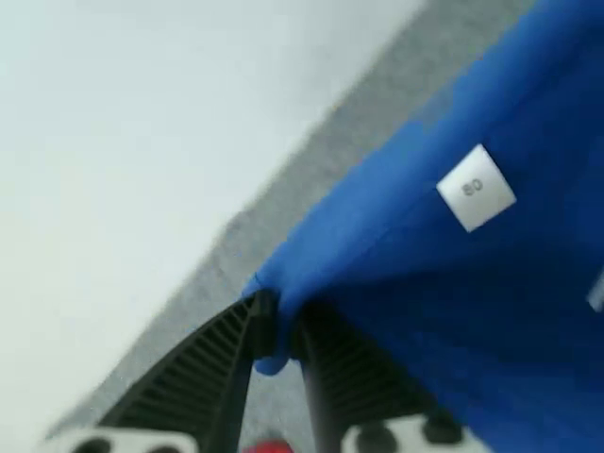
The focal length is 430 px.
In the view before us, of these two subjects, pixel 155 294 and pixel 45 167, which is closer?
pixel 45 167

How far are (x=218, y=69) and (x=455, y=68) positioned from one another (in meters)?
0.157

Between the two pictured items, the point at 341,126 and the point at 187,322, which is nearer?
the point at 341,126

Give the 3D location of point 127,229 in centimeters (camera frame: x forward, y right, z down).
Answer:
(34.3, -13.9, 0.2)

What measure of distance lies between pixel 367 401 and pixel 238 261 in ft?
0.938

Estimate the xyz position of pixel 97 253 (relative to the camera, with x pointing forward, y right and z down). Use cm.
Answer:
(34.7, -16.4, 2.1)

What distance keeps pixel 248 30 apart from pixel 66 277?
9.52 inches

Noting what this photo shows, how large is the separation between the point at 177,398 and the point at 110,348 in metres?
0.399

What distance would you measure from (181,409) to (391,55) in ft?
0.996

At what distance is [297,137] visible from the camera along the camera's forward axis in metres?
0.355

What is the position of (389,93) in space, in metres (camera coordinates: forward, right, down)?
(0.311, 0.065, -0.097)

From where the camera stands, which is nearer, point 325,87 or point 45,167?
point 45,167

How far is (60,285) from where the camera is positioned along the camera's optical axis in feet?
1.155

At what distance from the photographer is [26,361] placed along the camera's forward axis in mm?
395

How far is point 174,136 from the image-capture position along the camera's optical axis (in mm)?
304

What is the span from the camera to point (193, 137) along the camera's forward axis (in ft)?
1.025

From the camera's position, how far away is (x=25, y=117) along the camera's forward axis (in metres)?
0.251

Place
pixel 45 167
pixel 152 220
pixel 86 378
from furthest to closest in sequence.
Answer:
pixel 86 378 → pixel 152 220 → pixel 45 167

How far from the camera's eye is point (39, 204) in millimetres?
294

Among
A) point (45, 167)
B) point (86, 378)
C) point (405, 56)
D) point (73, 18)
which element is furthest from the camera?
point (86, 378)

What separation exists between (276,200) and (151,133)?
111 mm

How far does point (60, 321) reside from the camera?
38.0 cm

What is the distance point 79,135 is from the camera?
0.897 ft
